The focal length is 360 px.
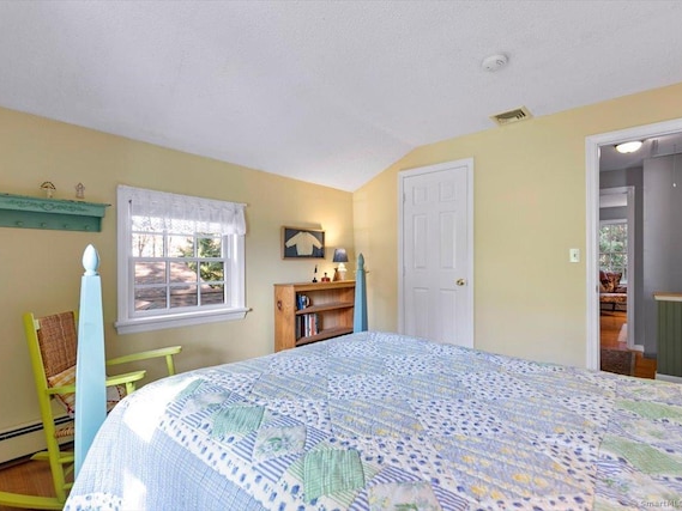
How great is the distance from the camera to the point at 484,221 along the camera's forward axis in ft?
10.6

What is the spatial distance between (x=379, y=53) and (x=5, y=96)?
2.13m

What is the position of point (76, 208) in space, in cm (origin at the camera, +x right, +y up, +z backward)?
(-168, 30, -233)

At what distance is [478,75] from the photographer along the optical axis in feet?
7.62

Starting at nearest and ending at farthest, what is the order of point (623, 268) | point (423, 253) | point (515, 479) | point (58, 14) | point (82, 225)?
point (515, 479) → point (58, 14) → point (82, 225) → point (423, 253) → point (623, 268)

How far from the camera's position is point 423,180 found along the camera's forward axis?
363 centimetres

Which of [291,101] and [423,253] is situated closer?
[291,101]

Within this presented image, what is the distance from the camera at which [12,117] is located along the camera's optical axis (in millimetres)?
2180

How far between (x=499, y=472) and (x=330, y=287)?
2.96 meters

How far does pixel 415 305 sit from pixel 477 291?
0.70m

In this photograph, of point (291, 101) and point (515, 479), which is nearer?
point (515, 479)

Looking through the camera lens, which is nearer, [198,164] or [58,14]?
[58,14]

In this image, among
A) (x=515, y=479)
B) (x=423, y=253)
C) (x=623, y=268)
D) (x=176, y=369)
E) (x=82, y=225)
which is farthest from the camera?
(x=623, y=268)

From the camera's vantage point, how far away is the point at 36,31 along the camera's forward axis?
5.80 ft

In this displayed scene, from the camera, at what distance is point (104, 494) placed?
1.14 meters

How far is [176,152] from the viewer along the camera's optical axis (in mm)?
2863

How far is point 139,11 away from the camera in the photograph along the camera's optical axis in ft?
5.65

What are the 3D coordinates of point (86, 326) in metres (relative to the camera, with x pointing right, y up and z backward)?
(-0.97, -0.27, -1.41)

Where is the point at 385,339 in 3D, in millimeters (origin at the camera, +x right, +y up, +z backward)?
(252, -472, -2010)

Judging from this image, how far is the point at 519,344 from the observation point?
9.83ft

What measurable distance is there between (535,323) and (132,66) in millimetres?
3327

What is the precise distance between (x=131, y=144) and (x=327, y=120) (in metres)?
1.45

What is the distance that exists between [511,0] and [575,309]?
2175mm
